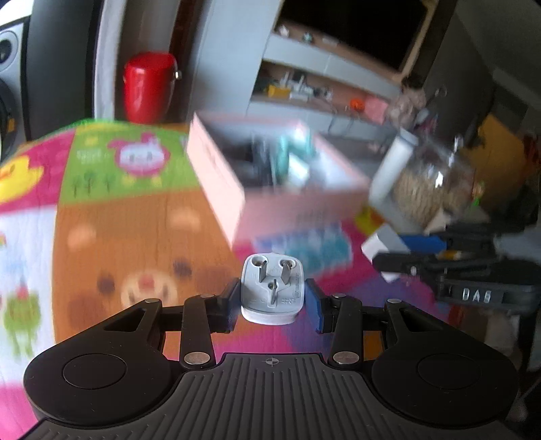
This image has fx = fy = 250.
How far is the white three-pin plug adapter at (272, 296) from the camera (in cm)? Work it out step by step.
Real size ≈ 4.1 cm
Edges: (272, 253), (272, 325)
Apparent size = 325 - 253 = 72 px
Depth = focal length * real size / apparent size = 250 * 4.1 / 72 = 14.2 cm
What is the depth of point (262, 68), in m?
1.784
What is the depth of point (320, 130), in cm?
222.1
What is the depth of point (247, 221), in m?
0.251
